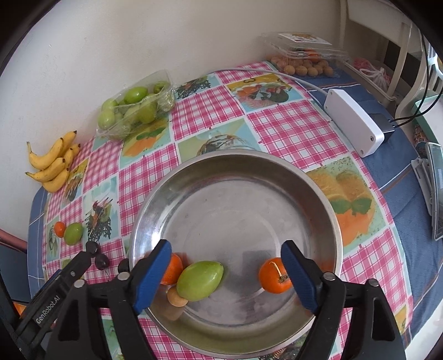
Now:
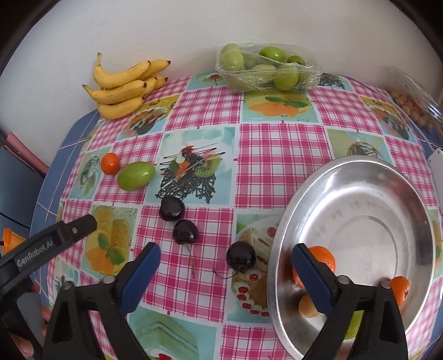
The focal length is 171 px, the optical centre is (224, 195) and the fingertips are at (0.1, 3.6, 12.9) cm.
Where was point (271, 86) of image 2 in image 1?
[139, 124]
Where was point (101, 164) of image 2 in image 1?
[55, 231]
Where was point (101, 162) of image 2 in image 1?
[54, 230]
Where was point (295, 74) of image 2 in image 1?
[148, 107]
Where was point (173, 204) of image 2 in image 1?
[91, 246]
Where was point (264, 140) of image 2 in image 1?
[132, 179]
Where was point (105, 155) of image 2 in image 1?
[55, 224]
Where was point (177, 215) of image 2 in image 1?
[95, 252]
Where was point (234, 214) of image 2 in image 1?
[122, 241]
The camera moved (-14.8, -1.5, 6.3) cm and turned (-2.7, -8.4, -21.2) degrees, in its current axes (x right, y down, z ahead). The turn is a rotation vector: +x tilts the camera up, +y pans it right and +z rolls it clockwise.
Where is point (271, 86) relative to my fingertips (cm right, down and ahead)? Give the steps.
In image 1: (139, 124)
Lens distortion: too large to triangulate
Estimated depth ≈ 24.4 cm
Right of the camera ≈ 8.1 cm
Down from the camera ≈ -18.8 cm
From the fingertips = (right, down, depth) − fingertips = (8.1, -18.8, 24.4) − (0.1, 3.6, 12.9) = (8.0, -22.4, 11.5) cm
Between the fingers? no
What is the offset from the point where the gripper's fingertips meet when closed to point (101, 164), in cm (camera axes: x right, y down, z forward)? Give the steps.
In image 1: (55, 231)
Lens distortion: too large to triangulate
Estimated depth ≈ 22.7 cm
Right of the camera ≈ -20.5 cm
Down from the camera ≈ -5.2 cm
From the fingertips = (right, down, depth) − fingertips = (-20.5, -5.2, 22.7) − (0.1, 3.6, 12.9) = (-20.6, -8.8, 9.8) cm
Between the fingers? no
